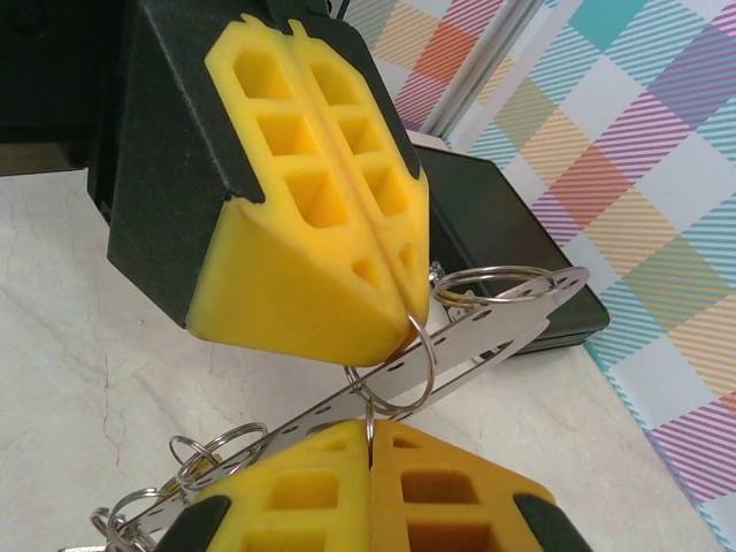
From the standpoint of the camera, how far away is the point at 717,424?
511mm

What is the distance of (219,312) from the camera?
0.258 ft

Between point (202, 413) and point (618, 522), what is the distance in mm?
395

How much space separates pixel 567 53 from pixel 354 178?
2.415 feet

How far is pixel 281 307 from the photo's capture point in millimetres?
76

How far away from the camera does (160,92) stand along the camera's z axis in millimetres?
69

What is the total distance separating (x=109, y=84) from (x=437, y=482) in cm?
9.9

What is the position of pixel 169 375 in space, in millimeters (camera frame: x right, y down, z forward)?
(-135, 68, 314)

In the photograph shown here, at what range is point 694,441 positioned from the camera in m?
0.53

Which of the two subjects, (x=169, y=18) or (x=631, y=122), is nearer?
(x=169, y=18)

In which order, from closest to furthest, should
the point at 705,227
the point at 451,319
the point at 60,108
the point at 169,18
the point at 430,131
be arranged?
the point at 169,18
the point at 60,108
the point at 451,319
the point at 705,227
the point at 430,131

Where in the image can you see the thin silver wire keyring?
[405, 370]

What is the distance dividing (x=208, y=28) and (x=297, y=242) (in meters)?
0.04

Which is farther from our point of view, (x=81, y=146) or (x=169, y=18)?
(x=81, y=146)

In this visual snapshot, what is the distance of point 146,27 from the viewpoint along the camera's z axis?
0.07 m

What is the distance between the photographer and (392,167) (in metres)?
0.09

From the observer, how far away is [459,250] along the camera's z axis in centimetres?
48.1

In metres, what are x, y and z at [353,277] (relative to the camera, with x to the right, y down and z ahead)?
(-0.001, 0.000, 0.075)

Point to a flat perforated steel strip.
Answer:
[507,327]
